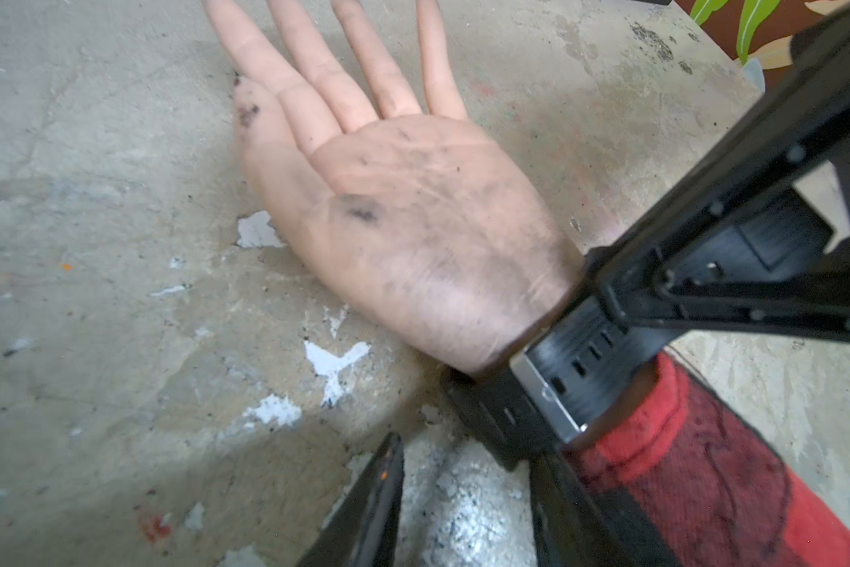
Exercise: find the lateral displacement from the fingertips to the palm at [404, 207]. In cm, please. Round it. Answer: 2 centimeters to the left
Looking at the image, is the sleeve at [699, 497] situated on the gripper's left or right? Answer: right
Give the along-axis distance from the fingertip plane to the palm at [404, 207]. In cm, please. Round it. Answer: 3 centimeters
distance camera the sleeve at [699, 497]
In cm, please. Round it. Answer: 8 centimeters
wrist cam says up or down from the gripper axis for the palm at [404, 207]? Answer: up
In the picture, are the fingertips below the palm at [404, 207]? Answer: yes
